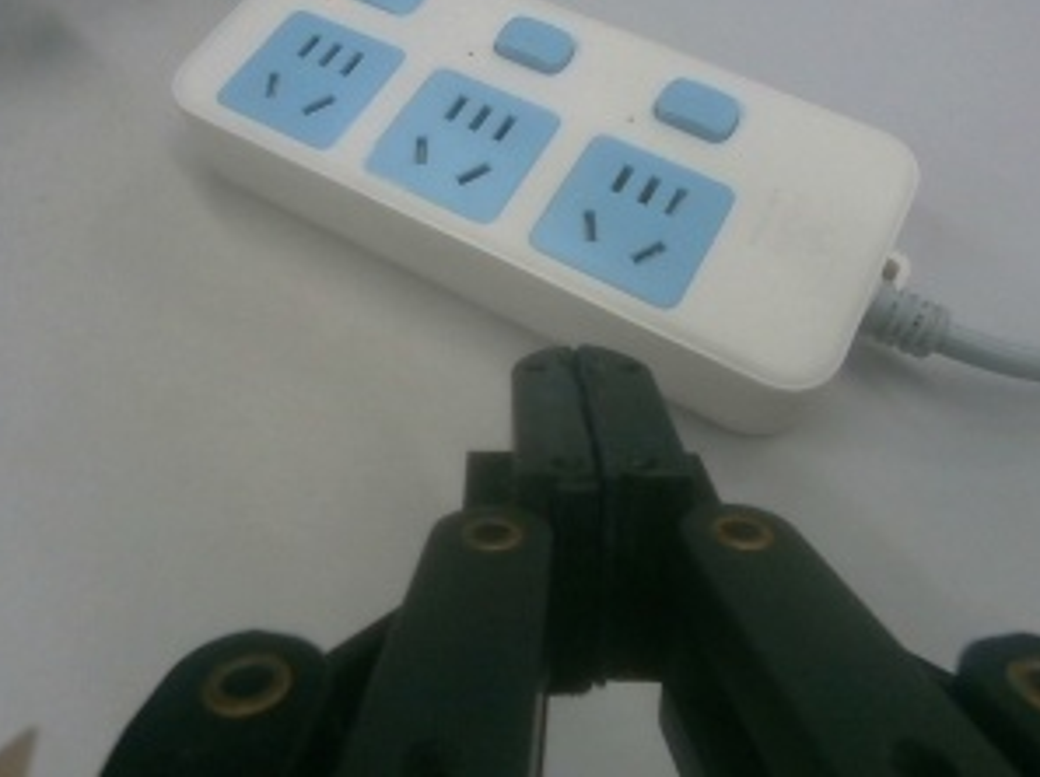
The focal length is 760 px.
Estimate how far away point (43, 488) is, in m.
0.171
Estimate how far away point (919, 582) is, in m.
0.159
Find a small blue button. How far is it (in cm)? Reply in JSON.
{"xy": [695, 106], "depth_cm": 17.0}
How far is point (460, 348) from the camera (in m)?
0.183
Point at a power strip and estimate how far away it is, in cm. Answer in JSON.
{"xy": [646, 204], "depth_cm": 16.3}
